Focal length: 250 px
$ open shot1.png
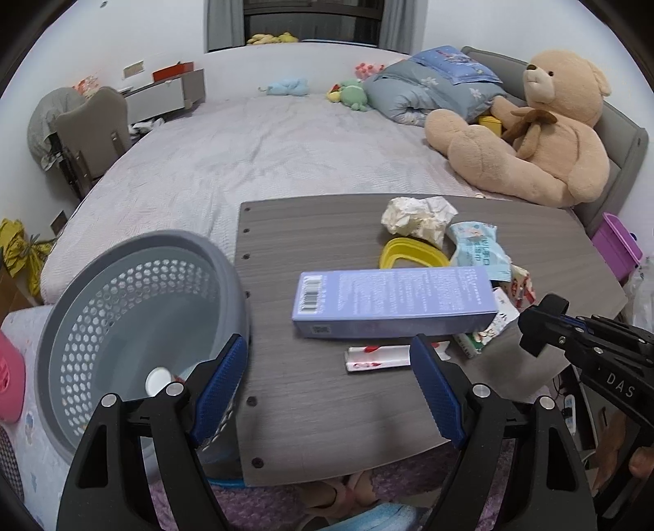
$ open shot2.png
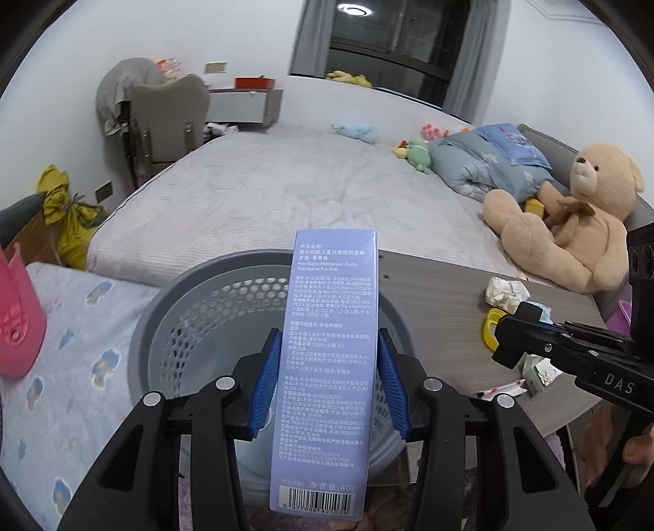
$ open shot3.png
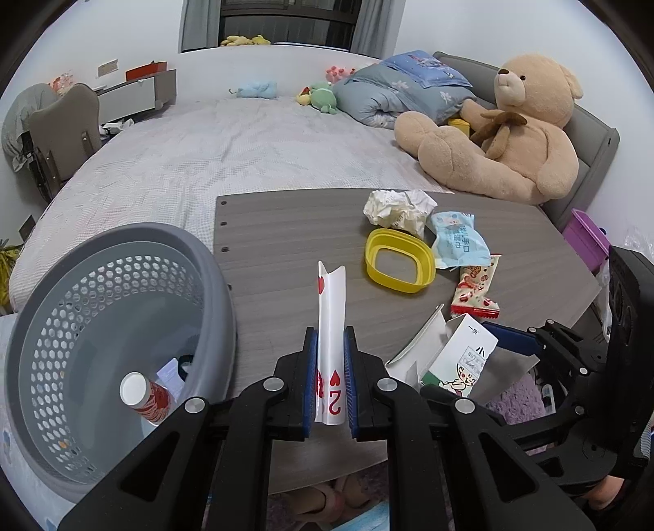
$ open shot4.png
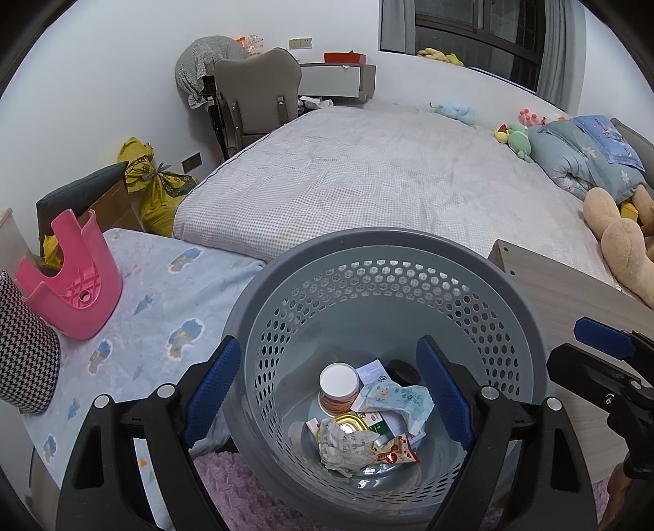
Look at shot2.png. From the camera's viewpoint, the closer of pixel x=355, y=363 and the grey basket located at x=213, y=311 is pixel x=355, y=363.
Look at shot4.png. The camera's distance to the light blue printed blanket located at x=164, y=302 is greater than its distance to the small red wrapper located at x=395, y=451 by 0.148 m.
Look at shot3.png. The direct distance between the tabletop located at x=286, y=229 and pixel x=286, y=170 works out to 0.372 m.
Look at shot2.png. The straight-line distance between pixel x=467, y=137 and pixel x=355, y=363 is 1.597 m.
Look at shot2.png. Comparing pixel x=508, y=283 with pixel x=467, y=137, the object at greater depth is pixel x=467, y=137.
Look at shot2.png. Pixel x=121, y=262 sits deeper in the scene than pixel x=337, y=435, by 0.310 m.
